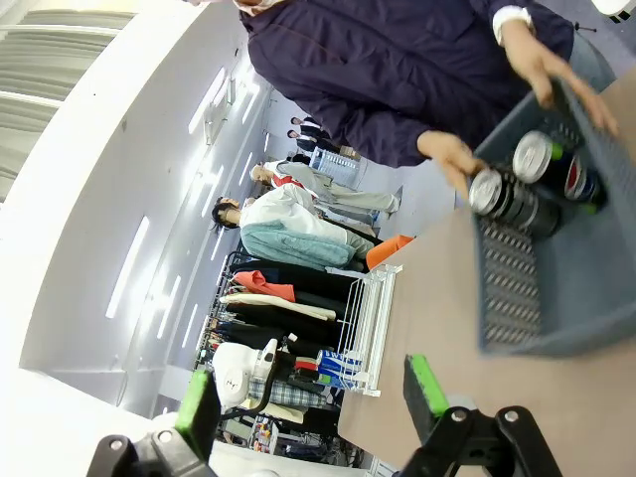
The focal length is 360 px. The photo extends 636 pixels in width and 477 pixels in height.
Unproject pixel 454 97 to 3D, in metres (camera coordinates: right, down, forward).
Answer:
(0.270, -0.289, 0.612)

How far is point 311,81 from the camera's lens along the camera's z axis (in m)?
0.663

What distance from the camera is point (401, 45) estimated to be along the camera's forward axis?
57.7cm

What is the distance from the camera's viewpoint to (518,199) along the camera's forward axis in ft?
1.464

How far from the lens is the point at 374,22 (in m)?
0.566

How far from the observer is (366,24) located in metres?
0.574

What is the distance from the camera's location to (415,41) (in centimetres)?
56.3

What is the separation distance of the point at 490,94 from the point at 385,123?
218 mm

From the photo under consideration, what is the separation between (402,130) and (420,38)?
0.181m

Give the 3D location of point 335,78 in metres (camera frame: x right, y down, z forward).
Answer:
(0.043, -0.327, 0.637)

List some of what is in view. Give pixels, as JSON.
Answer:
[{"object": "basket", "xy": [556, 268]}]

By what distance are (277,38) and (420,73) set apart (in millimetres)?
288

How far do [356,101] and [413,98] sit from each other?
12.4 centimetres

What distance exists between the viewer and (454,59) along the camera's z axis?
0.563 m

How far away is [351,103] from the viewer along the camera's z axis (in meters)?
0.696
